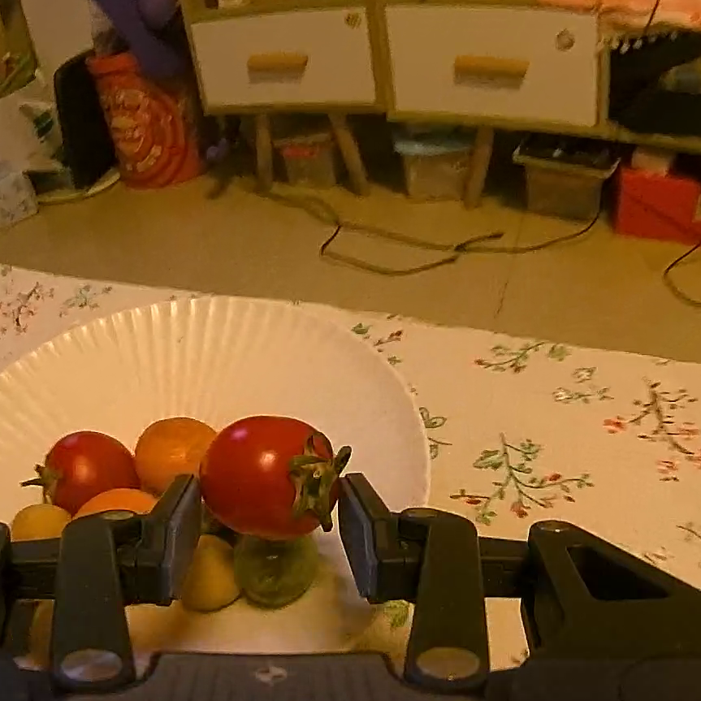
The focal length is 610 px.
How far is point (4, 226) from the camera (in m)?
1.428
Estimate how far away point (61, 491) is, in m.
0.222
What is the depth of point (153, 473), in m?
0.227
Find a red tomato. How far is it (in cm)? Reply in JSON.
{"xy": [270, 475], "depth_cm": 13.5}
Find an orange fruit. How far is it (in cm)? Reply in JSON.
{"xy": [171, 446], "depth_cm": 23.3}
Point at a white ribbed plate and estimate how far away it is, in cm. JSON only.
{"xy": [216, 361], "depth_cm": 28.2}
